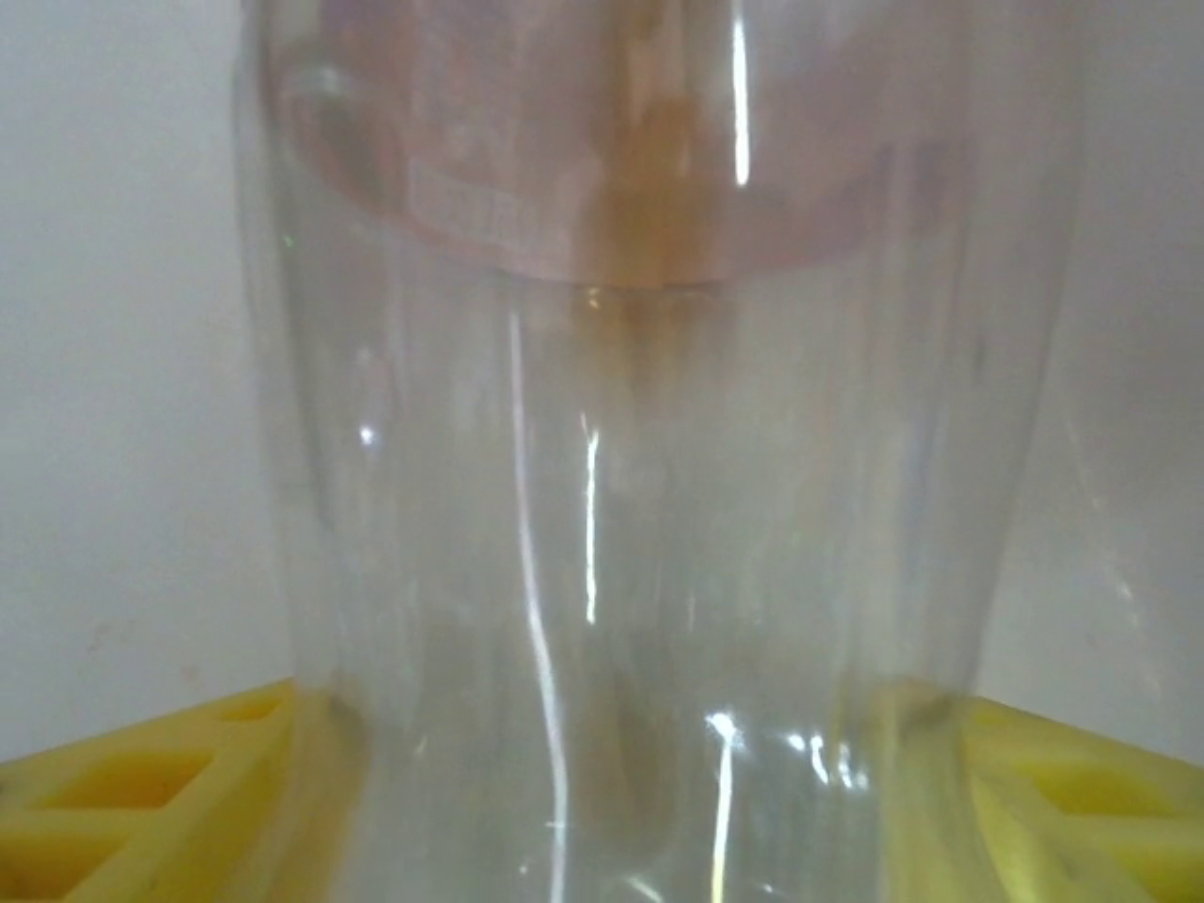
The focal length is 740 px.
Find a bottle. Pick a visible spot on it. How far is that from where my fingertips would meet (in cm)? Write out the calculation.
Where the fingertips would meet: at (609, 715), depth ≈ 9.4 cm
Bottle: at (653, 301), depth ≈ 11.5 cm
Ahead = object depth - fingertip depth = 11.5 - 9.4 = 2.1 cm
Right of the fingertips ≈ 0.7 cm
Down from the fingertips ≈ -5.7 cm
Straight-line distance = √(ahead² + right² + down²) = √(2.1² + 0.7² + (-5.7)²) = 6.1 cm
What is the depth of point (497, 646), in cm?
11.3
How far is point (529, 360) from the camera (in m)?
0.116
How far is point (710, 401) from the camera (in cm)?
11.4
